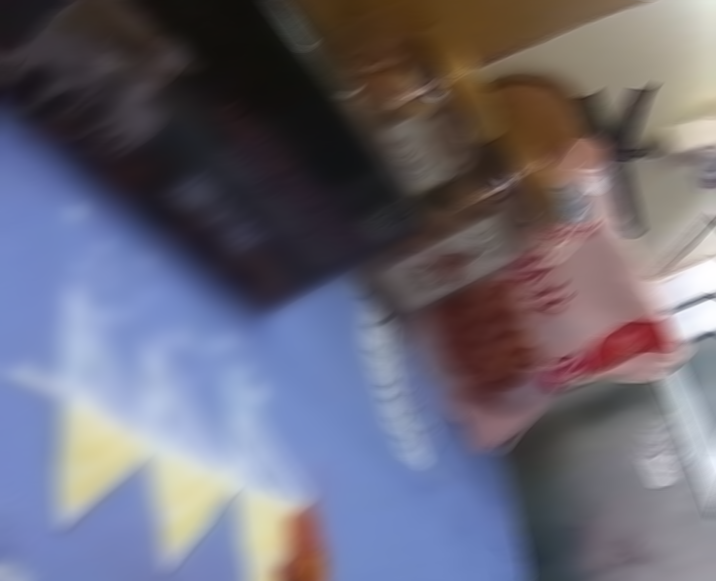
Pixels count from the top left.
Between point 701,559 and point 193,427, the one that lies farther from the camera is point 701,559.
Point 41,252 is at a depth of 17.3 cm.
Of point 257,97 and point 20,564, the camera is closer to point 20,564.
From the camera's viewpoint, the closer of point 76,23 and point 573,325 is point 76,23.
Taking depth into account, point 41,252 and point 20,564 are 8.6 cm apart.
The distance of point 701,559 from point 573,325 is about 31.3 cm.
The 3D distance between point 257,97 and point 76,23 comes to 6.6 cm.
